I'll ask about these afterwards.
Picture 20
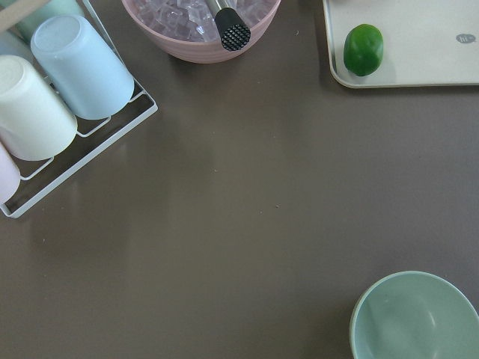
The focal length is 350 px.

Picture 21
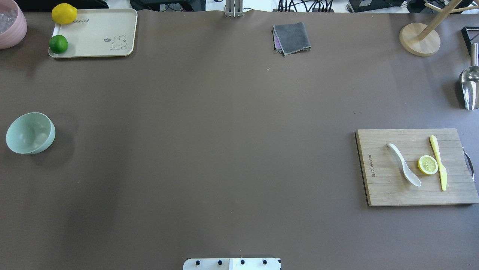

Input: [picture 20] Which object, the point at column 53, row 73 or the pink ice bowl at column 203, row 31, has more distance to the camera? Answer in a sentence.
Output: The farther one is the pink ice bowl at column 203, row 31.
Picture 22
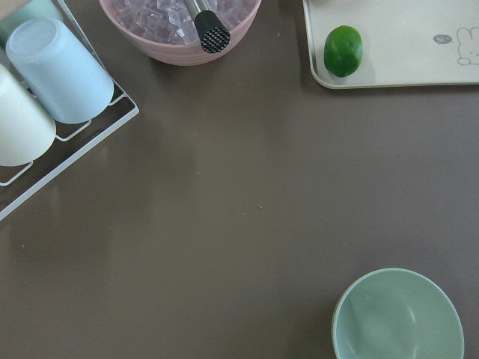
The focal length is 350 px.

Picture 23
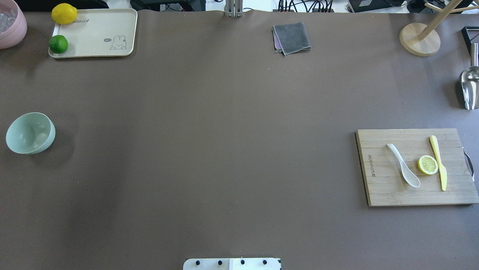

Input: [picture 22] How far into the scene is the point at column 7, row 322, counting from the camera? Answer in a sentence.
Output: The point at column 7, row 322 sits about 39.1 cm away.
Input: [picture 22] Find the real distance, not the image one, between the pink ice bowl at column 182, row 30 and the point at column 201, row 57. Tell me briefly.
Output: Roughly 4.4 cm in a straight line.
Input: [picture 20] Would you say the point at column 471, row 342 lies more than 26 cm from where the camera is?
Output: Yep
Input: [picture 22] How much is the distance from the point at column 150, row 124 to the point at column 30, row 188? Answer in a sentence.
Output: The distance is about 16.6 cm.
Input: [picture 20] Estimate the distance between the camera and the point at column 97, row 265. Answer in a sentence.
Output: I'd estimate 41.3 cm.
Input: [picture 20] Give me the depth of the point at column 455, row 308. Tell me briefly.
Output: 37.1 cm or so.
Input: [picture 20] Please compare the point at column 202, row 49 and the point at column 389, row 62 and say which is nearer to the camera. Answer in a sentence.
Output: The point at column 202, row 49 is closer to the camera.
